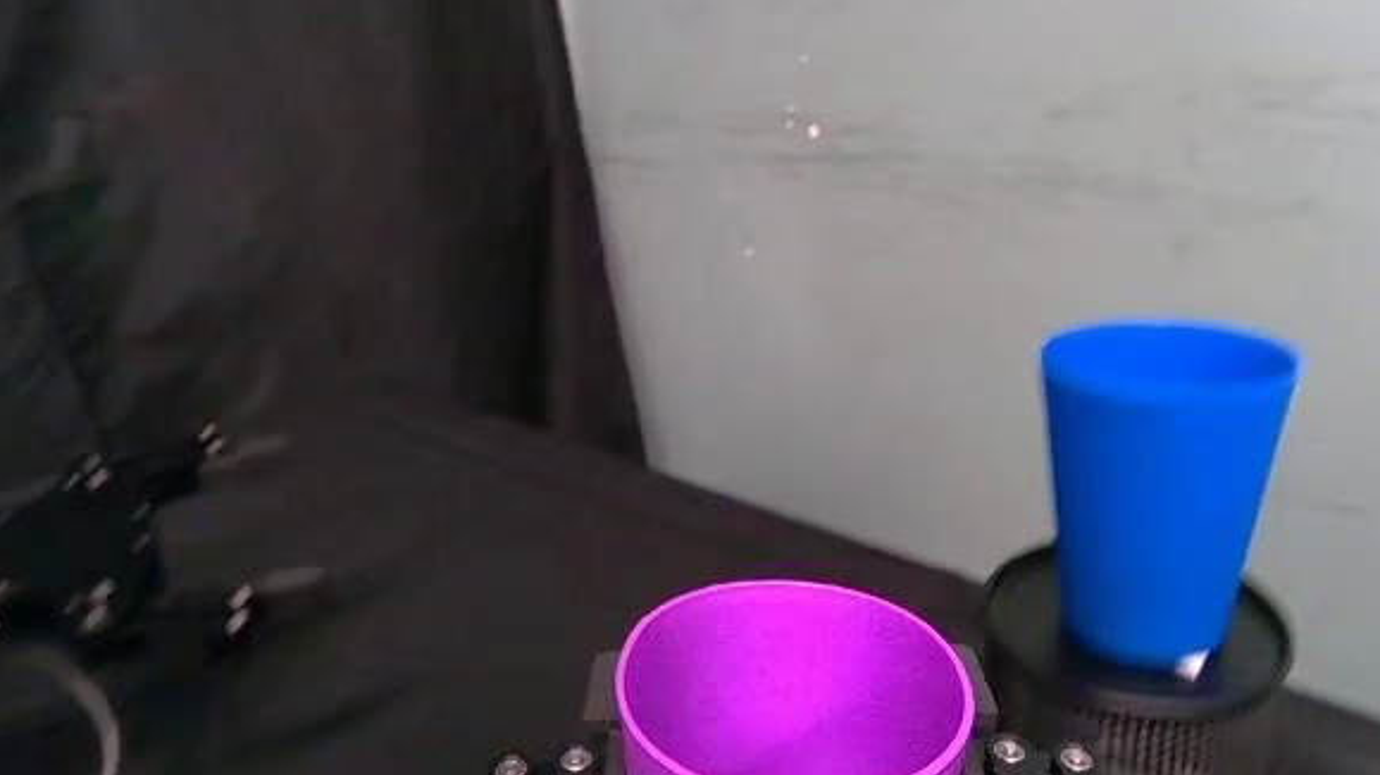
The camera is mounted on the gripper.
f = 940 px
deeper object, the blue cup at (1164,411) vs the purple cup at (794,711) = blue cup
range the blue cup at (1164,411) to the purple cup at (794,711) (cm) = 12.0
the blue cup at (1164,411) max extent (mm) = 97
